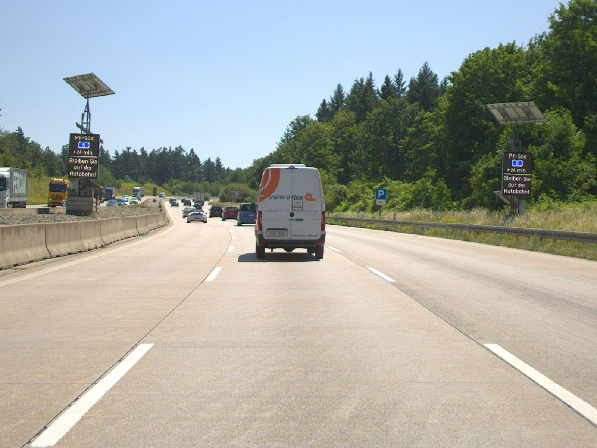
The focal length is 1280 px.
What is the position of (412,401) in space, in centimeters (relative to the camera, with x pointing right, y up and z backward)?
(90, -139, -1008)

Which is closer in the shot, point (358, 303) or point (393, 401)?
point (393, 401)

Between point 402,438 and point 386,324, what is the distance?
821cm

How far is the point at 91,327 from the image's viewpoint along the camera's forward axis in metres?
16.2

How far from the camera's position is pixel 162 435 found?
854 cm

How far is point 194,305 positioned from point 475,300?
4.68 m

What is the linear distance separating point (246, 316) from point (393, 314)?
2.09 meters

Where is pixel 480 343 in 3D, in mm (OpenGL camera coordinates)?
(2034, -1326, -14302)

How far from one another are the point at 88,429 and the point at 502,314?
10310 millimetres

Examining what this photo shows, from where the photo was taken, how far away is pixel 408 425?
9.01 metres

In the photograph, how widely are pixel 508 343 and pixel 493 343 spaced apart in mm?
167

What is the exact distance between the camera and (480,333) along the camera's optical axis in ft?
51.0

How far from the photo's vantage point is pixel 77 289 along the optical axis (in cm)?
2330

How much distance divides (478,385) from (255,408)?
2284 mm

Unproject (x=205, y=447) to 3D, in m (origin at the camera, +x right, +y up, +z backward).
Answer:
(-0.59, -1.41, -8.14)

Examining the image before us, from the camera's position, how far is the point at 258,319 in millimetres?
17277

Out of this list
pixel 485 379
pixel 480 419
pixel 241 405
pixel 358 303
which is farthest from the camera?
pixel 358 303

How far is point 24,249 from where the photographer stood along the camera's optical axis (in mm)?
32212

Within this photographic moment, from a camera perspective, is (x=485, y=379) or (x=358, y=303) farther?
(x=358, y=303)

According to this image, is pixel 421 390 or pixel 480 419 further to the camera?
pixel 421 390

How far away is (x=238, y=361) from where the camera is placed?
1265cm

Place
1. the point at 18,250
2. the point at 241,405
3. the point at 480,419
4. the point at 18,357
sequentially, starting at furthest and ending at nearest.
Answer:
1. the point at 18,250
2. the point at 18,357
3. the point at 241,405
4. the point at 480,419

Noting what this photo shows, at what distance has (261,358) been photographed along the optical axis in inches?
504
